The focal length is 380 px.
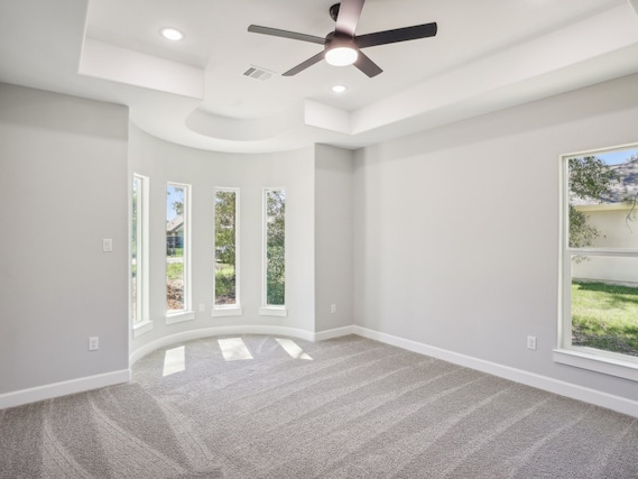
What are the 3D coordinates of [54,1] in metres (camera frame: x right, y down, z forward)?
(-1.41, -1.27, 2.05)

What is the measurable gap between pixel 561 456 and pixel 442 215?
247 centimetres

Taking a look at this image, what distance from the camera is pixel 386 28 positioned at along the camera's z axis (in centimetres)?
270

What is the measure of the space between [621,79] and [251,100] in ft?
10.9

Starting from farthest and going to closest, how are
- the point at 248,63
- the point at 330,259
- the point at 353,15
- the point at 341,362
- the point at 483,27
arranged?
the point at 330,259 → the point at 341,362 → the point at 248,63 → the point at 483,27 → the point at 353,15

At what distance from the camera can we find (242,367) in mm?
3971

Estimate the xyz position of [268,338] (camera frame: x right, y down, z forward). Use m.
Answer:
(-0.67, 1.32, 5.08)

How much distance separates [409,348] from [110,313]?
10.6 feet

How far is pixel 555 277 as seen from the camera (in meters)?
3.28

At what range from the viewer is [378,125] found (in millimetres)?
4204

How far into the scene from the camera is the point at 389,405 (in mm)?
3051

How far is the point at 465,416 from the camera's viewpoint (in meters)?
2.86

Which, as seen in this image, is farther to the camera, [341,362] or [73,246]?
[341,362]

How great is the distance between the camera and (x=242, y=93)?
3932 mm

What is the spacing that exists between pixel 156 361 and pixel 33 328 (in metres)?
1.30

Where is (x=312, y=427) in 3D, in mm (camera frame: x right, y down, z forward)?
(-47, 1350, 2716)

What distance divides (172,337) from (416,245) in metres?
3.25

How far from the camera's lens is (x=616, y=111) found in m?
2.95

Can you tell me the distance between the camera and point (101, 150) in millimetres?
3483

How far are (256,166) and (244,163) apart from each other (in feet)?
0.53

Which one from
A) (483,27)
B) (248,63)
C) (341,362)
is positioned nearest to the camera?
(483,27)

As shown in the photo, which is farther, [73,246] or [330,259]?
[330,259]

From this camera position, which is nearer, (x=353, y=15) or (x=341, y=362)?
(x=353, y=15)
